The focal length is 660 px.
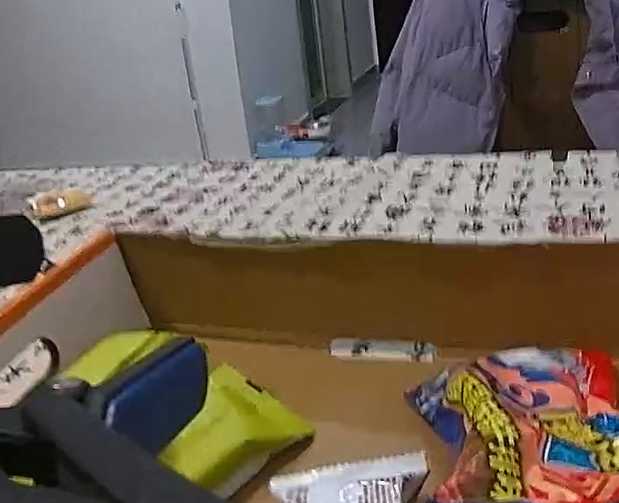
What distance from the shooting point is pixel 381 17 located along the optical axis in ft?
15.07

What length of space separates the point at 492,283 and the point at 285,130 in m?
2.92

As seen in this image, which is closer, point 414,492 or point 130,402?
point 130,402

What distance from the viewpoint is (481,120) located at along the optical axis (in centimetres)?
111.7

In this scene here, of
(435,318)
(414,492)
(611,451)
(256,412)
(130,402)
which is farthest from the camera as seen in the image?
(435,318)

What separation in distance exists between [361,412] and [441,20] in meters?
0.97

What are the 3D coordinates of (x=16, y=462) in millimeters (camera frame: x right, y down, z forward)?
(-42, 30, 83)

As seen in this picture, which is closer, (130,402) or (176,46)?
(130,402)

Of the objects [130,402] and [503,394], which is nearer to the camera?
[130,402]

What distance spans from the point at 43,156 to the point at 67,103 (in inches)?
14.39

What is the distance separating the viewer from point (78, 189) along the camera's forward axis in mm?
718

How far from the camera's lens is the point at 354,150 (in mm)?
3107

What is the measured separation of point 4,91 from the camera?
127.77 inches

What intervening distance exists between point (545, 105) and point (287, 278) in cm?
90.0

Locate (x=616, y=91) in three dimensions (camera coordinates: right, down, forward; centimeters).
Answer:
(51.8, -27.0, 100.5)

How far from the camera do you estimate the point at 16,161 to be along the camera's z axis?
11.203 ft

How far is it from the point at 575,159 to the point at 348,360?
0.36 m

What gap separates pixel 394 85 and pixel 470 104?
16.5cm

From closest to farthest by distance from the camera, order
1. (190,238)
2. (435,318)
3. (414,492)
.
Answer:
(414,492) < (435,318) < (190,238)

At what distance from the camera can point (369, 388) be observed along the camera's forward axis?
33.0 centimetres

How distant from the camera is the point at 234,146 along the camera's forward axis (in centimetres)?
296.6

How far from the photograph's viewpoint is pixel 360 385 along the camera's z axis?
33.3 cm

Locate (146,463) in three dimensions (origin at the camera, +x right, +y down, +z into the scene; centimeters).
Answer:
(-2.0, 2.5, 7.4)
